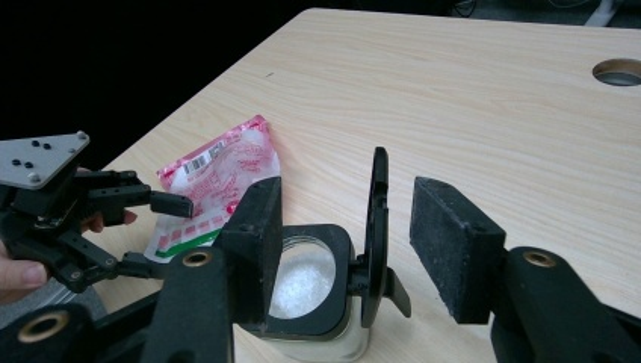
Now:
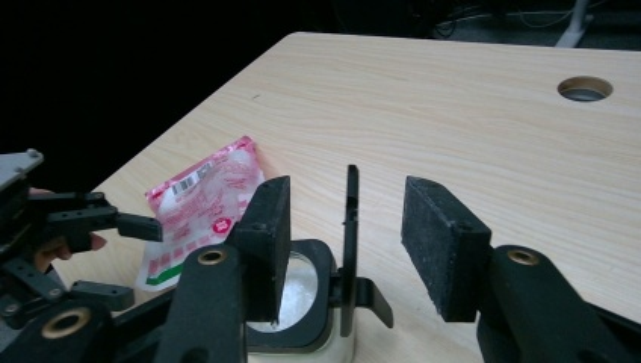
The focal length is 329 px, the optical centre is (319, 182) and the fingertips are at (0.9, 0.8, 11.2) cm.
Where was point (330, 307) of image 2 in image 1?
[348, 295]
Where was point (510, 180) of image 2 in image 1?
[537, 168]
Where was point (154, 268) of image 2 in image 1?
[164, 243]
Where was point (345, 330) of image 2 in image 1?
[368, 321]
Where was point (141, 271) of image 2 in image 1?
[150, 245]
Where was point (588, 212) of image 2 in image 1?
[622, 204]
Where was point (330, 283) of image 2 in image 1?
[348, 270]
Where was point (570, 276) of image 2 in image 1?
[601, 271]
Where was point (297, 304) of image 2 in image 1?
[312, 290]
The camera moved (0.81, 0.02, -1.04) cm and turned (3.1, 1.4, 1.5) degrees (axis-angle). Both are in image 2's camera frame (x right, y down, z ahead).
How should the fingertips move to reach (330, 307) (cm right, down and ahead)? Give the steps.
In image 1: (348, 295)
Lens distortion: small
With the camera's turn undone = (348, 295) rotated by (-3.1, -1.4, -1.5) degrees = (344, 314)
Parallax in x = 344 − 330 = 14 px
Pixels from centre = 344 − 319 = 25 px
Depth = (focal length × move right − pixels from centre × move ahead) ÷ parallax = (329 × 0.81 − 25 × (-1.04)) ÷ 14 = (266.49 − (-26)) ÷ 14 = 292.49 ÷ 14 = 20.9 cm
Right of the camera = (x − centre x) × depth ÷ focal length = (330 − 319) × 20.9 ÷ 329 = 0.7 cm
Down from the camera = (y − centre y) × depth ÷ focal length = (307 − 182) × 20.9 ÷ 329 = 7.9 cm
Offset = (right, down, depth) − fingertips = (0.7, 7.9, 20.9) − (0.9, 0.8, 11.2) = (-0.2, 7.1, 9.7) cm
Between the fingers? no
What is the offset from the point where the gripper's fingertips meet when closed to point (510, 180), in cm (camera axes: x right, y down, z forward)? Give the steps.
In image 1: (537, 168)
Lens distortion: small, but the parallax is too slight for a reliable depth
Depth by eye ≈ 31.4 cm
Right of the camera ≈ 18.4 cm
Down from the camera ≈ -0.2 cm
Offset = (right, down, depth) − fingertips = (18.4, -0.2, 31.4) − (0.9, 0.8, 11.2) = (17.5, -1.0, 20.2) cm
Between the fingers? no
